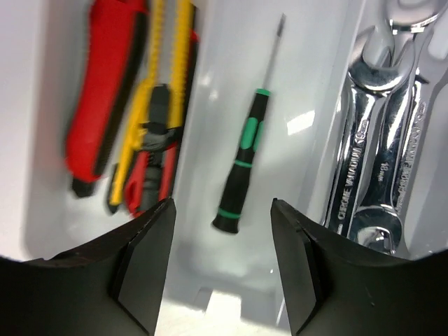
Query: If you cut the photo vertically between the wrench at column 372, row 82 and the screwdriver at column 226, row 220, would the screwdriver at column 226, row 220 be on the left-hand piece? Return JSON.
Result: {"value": "yes"}
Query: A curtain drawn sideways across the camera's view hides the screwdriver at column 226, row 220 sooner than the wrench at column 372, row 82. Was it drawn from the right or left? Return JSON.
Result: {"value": "left"}
